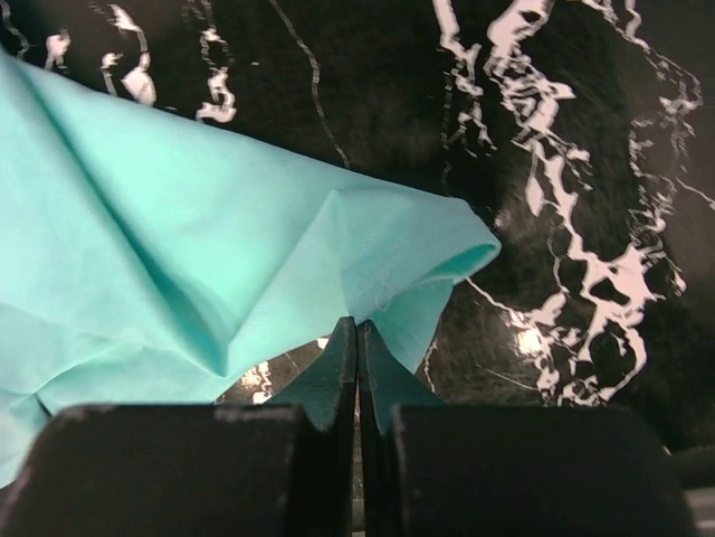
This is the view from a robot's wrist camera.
Q1. The spot at pixel (604, 235): more than 9 centimeters from the lens or not?
A1. yes

Q2. depth from camera for the spot at pixel (92, 144)
A2. 21.8 centimeters

Q3. Say how far the spot at pixel (410, 250) is from the spot at pixel (604, 235).
A3. 8.5 centimeters

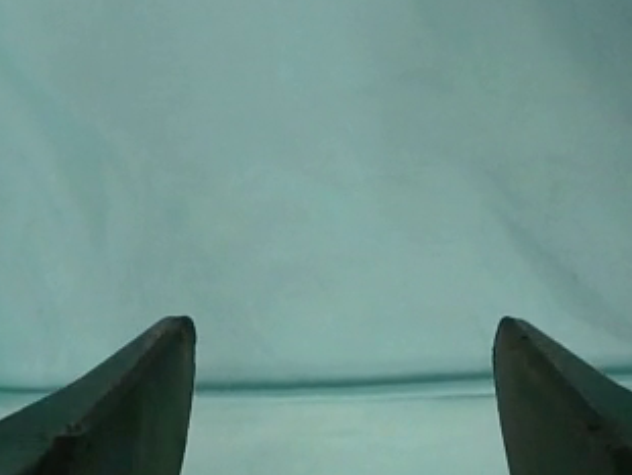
Q4. The spot at pixel (264, 349): more than 70 centimeters from the lens or not?
A4. no

Q5. depth from camera for the spot at pixel (535, 465)
A5. 11.8 centimeters

Q6. Say how far the spot at pixel (445, 431) is from the spot at pixel (359, 473).
A6. 4.3 centimeters

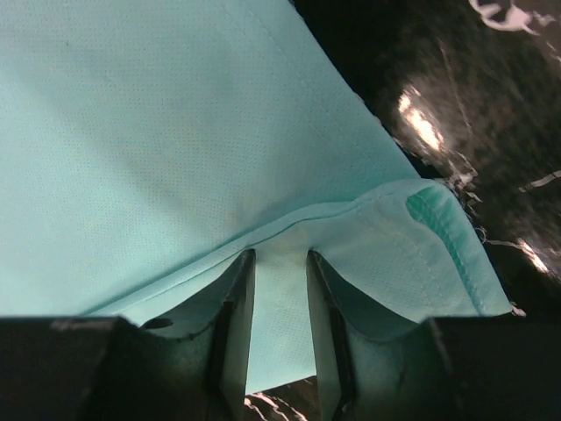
Q7. The spot at pixel (71, 302): more than 50 centimeters from the lens or not?
A7. no

Q8. depth from camera for the spot at pixel (377, 128)
A8. 11.9 centimeters

Q9. Say how far the spot at pixel (71, 302) is from the spot at pixel (377, 128).
A9. 19.1 centimeters

